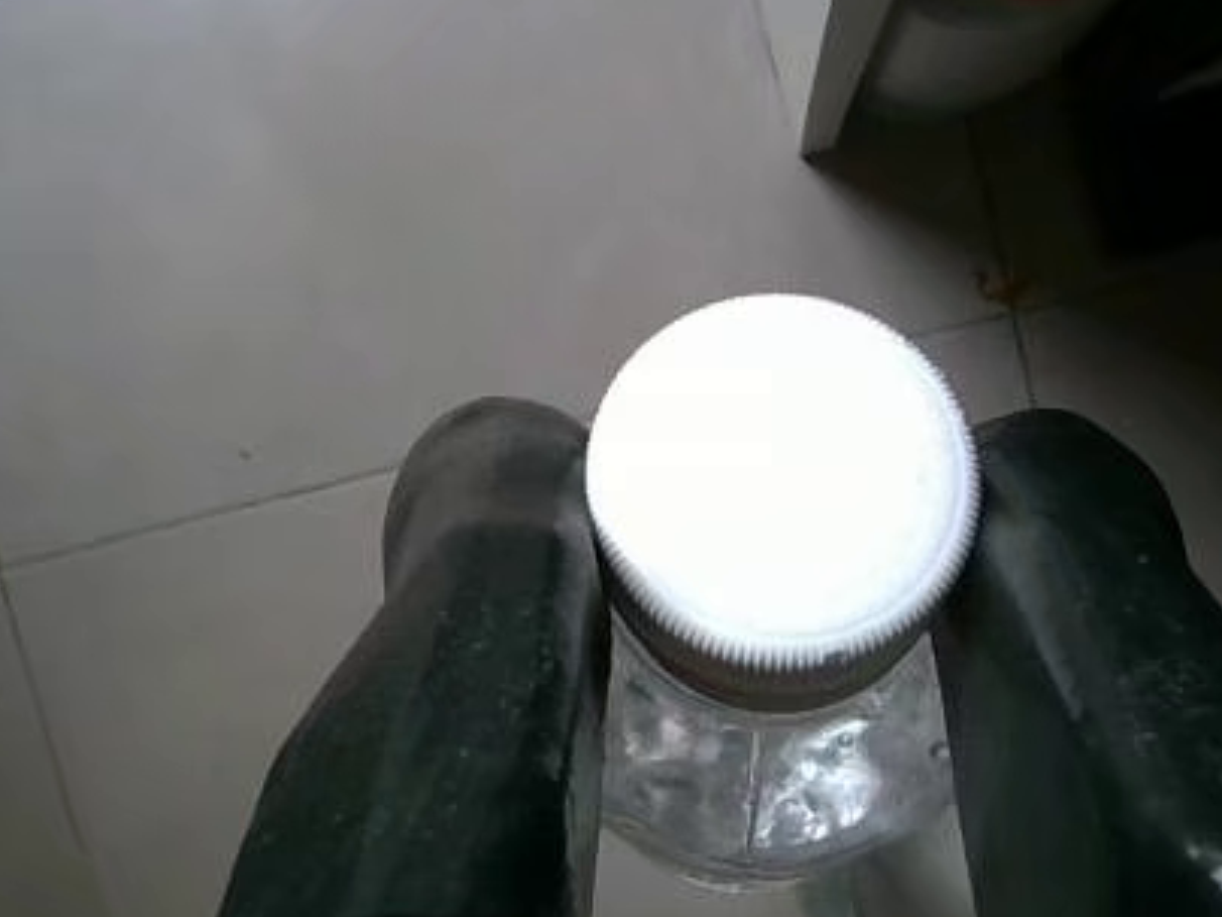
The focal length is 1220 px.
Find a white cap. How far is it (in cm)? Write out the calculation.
Pixel: (778, 449)
Edge pixels: (732, 299), (841, 693)
Size in the image = sqrt((841 - 732)^2 + (693 - 299)^2) = 409 px
Actual size: about 3.0 cm
Depth = focal length * actual size / size in the image = 1220 * 3.0 / 409 = 8.9 cm
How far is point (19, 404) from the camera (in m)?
0.691
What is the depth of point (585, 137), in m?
0.632
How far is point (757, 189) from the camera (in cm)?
62.5
